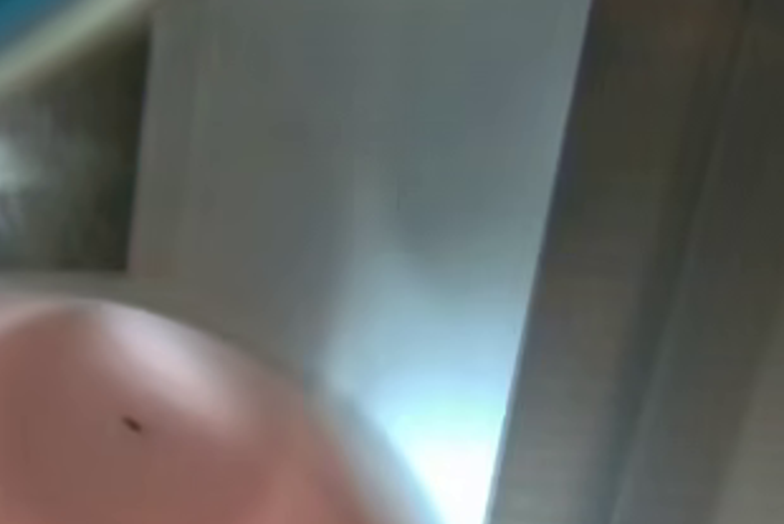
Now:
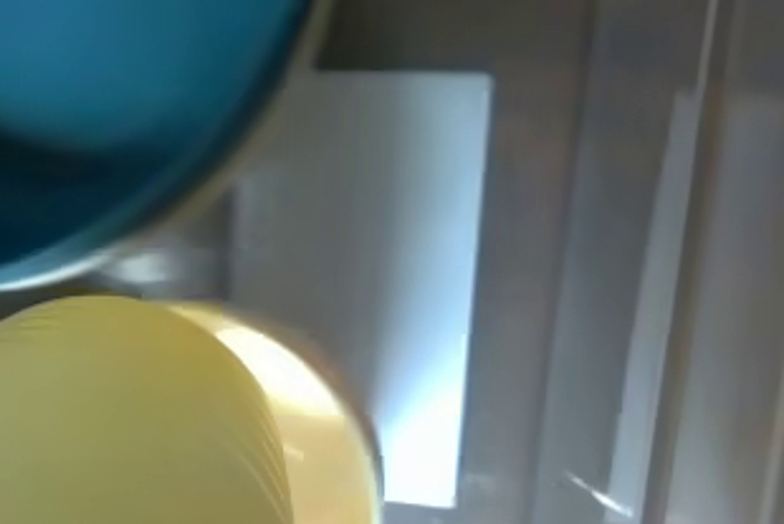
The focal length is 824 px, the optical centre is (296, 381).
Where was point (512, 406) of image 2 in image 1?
[576, 441]
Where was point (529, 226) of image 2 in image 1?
[635, 163]
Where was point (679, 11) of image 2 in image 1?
out of view
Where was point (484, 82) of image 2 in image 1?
out of view
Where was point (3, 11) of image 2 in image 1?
out of view
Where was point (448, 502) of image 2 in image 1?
out of view
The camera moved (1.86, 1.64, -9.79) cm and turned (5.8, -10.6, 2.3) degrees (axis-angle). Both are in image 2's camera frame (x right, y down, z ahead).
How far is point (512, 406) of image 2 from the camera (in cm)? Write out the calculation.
Same point in image 1: (576, 441)
Lens distortion: small
Corrected for the turn = (576, 441) rotated by (-5.8, 10.6, -2.3) degrees = (769, 519)
Parallax in x = 769 - 512 = 257 px
Pixels from centre = 769 - 296 = 473 px
Depth = (focal length · move right - pixels from centre · move ahead) / parallax = (824 · 1.86 - 473 · (-9.79)) / 257 = (1532.64 - (-4630.67)) / 257 = 6163.31 / 257 = 24.0 cm
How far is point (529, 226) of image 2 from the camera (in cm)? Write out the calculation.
Same point in image 1: (635, 163)
Lens distortion: small
Corrected for the turn = (635, 163) rotated by (-5.8, 10.6, -2.3) degrees = (811, 216)
Parallax in x = 811 - 529 = 282 px
Pixels from centre = 811 - 296 = 515 px
Depth = (focal length · move right - pixels from centre · move ahead) / parallax = (824 · 1.86 - 515 · (-9.79)) / 282 = (1532.64 - (-5041.85)) / 282 = 6574.49 / 282 = 23.3 cm
